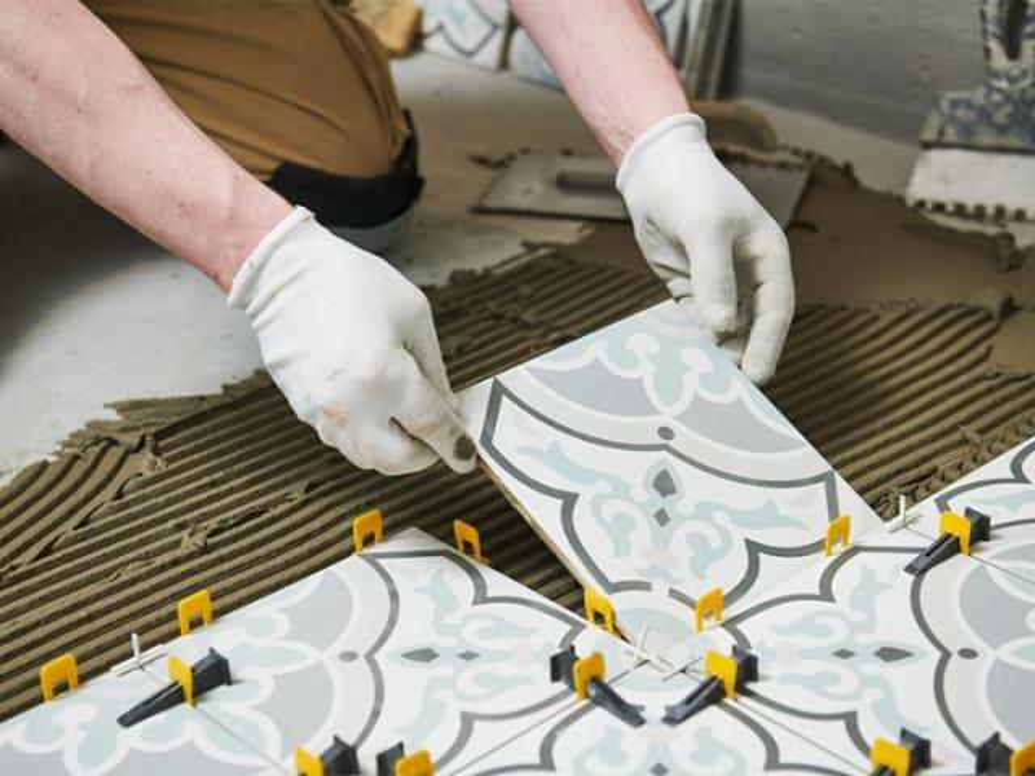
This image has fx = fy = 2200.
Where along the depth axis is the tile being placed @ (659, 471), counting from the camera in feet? The camera is separated from the tile being placed @ (659, 471) by 4.3 feet.
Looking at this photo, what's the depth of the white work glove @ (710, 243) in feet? The depth of the white work glove @ (710, 243) is 4.4 feet.
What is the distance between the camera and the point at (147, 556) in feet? From where the picture was taken, the point at (147, 556) is about 4.4 feet away.
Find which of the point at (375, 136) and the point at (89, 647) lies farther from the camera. Of the two, the point at (375, 136) and the point at (89, 647), the farther is the point at (375, 136).
